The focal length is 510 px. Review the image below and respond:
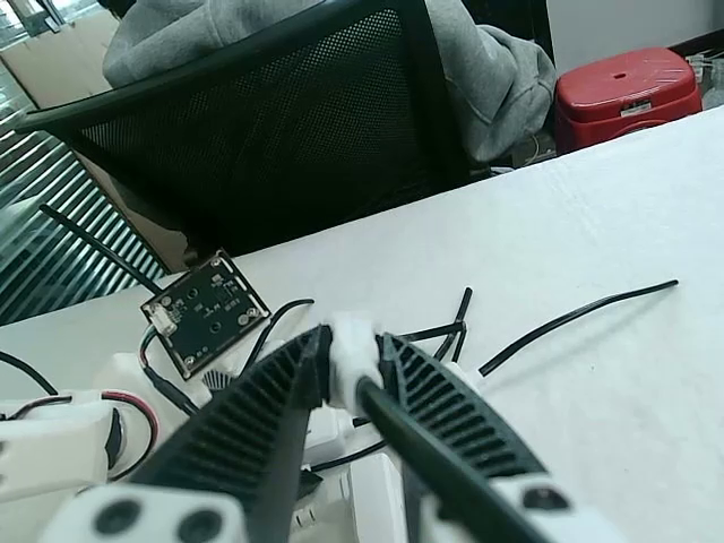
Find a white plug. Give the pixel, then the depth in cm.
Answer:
(342, 337), 12.9 cm

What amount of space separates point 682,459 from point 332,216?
466 mm

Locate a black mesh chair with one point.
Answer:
(295, 129)

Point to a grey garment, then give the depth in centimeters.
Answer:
[481,62], 54.1 centimeters

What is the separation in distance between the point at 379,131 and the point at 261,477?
0.51m

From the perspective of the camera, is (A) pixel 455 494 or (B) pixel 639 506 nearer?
(A) pixel 455 494

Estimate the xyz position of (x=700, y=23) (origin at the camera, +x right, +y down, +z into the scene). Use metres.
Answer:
(0.775, -0.542, 1.147)

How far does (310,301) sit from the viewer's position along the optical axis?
0.42 meters

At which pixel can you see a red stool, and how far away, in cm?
(622,92), 84.1 cm

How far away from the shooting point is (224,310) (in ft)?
0.65

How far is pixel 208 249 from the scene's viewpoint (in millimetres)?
692

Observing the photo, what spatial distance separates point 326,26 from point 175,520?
459 millimetres

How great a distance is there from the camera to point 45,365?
1.672ft

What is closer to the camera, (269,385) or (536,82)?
(269,385)

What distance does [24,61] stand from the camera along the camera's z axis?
0.72 metres

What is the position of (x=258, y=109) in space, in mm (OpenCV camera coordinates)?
(-98, -155, 515)

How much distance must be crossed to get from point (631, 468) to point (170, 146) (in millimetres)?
494

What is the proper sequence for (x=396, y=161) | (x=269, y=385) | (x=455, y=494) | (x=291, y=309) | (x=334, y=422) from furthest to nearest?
(x=396, y=161)
(x=291, y=309)
(x=334, y=422)
(x=269, y=385)
(x=455, y=494)

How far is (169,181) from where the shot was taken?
0.58 metres

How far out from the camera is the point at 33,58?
2.360ft

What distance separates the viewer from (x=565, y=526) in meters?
0.07
